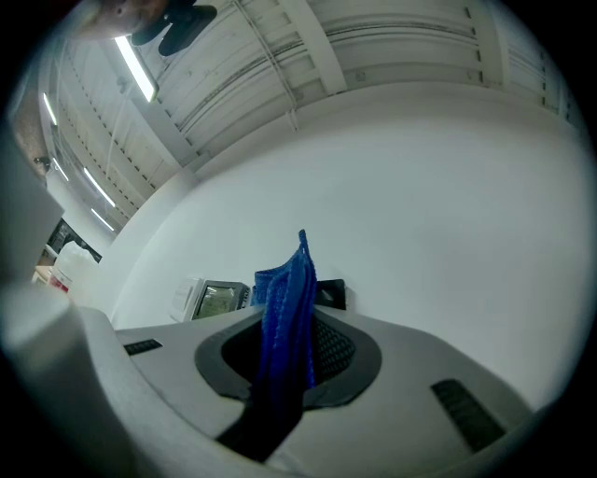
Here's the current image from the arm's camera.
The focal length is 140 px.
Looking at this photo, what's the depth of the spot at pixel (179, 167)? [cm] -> 129.5cm
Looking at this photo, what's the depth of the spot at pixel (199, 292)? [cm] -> 20.7cm
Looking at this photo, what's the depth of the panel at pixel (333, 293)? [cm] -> 10.9cm
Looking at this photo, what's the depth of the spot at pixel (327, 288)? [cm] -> 11.3cm
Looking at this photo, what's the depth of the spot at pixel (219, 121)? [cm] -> 121.5cm
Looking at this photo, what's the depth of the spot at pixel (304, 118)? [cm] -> 81.9cm
